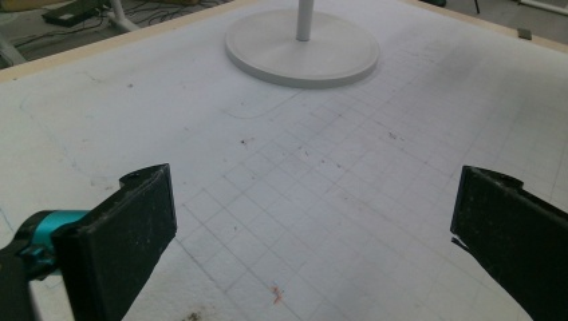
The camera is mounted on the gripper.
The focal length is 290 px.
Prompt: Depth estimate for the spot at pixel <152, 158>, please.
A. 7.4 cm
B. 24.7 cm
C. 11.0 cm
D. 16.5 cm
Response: B

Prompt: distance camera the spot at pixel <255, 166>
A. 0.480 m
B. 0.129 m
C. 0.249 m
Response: C

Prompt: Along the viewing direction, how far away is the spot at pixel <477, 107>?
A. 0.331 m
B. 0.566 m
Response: A

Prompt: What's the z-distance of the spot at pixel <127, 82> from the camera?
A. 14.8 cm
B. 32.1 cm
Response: B

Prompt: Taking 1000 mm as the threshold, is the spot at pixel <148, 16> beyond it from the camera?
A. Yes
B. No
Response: A

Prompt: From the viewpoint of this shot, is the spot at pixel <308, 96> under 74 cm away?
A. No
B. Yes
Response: B

